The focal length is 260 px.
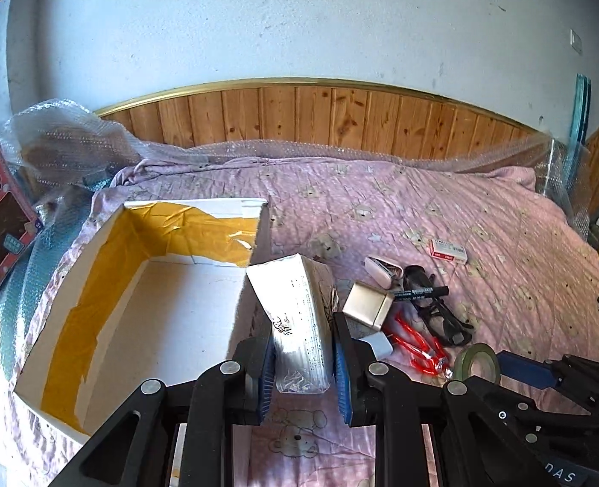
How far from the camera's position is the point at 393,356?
0.921 ft

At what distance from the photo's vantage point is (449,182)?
64.6 cm

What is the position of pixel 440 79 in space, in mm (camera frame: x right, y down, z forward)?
(383, -453, 538)

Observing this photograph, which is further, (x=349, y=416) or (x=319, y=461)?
(x=319, y=461)

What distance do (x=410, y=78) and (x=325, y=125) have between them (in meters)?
0.269

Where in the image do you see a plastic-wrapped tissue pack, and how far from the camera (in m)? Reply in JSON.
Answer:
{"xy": [299, 319], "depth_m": 0.091}

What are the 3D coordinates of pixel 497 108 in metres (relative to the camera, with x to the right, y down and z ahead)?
(0.623, -0.435, 0.570)

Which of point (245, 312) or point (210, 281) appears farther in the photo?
point (210, 281)

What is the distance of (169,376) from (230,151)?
53.9 cm

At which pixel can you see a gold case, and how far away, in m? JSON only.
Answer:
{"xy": [368, 305], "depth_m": 0.288}

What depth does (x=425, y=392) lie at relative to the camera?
2.63 inches

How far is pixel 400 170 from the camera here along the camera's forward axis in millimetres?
670

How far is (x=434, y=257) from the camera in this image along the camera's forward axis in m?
0.412

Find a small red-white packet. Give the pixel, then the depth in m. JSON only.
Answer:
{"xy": [448, 251], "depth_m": 0.400}

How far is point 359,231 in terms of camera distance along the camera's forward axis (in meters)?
0.462

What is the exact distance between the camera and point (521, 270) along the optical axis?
1.254 feet

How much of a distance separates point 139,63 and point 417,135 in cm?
78.3

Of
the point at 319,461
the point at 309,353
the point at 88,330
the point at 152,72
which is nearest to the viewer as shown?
the point at 309,353

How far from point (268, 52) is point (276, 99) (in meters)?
0.128

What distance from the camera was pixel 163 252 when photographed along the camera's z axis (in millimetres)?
376

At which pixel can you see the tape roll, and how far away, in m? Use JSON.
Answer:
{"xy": [476, 362], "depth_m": 0.155}

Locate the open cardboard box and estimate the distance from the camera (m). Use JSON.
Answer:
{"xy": [103, 268], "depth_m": 0.279}
